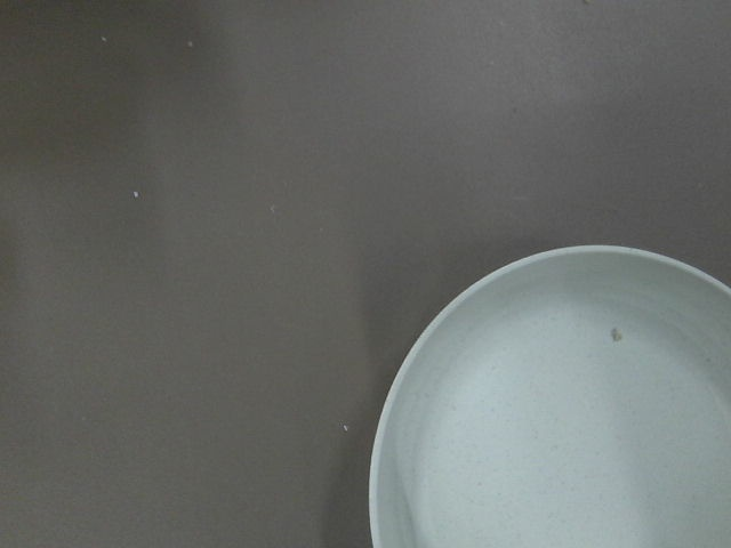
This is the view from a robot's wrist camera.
Q: Tell me how far into the scene the plate at pixel (571,424) sits, measured from the camera. Report lengths in mm.
A: 236 mm
Q: What distance separates pixel (111,204) from the camera? Report lengths in mm.
A: 234 mm
Q: Find which of pixel (593,452) and pixel (623,87) lies farther from the camera.
A: pixel (623,87)
Q: Distance between pixel (623,87) and the plate at pixel (571,424) please
Report lengths in mm.
A: 172 mm
Q: For this image, determine the depth of pixel (184,134). Report lengths in mm.
A: 243 mm
